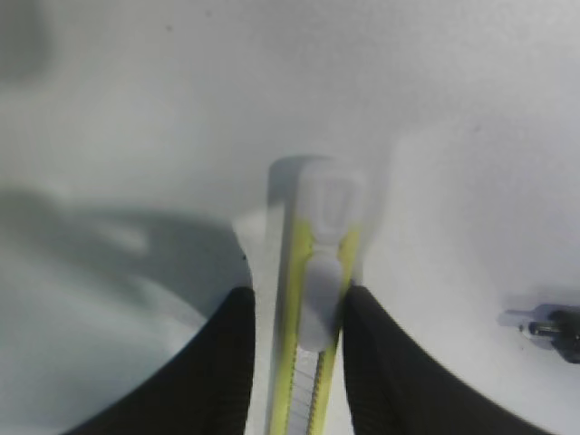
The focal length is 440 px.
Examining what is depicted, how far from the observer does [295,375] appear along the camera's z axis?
5.11 inches

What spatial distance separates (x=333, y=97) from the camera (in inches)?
3.97

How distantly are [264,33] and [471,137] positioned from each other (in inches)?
2.15

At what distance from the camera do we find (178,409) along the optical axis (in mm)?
67

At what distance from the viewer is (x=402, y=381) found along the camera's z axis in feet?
0.247

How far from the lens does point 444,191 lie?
0.370 feet

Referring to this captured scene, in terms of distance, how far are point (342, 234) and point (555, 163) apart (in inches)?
2.21

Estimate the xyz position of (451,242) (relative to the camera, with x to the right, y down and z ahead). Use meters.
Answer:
(0.043, 0.011, 0.119)

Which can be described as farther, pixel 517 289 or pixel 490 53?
pixel 517 289

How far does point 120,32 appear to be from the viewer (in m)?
0.091

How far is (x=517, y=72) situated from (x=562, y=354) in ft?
0.272

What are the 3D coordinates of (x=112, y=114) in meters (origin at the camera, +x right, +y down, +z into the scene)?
(-0.039, -0.019, 0.098)

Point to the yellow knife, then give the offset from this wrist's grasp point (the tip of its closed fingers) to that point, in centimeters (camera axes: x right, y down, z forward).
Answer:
[313,273], offset (0.3, -1.4, -0.9)

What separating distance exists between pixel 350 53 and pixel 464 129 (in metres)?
0.033

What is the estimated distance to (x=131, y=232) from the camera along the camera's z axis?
109 mm

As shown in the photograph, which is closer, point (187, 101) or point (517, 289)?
point (187, 101)

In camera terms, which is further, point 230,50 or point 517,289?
point 517,289

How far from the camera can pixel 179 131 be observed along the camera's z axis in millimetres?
101
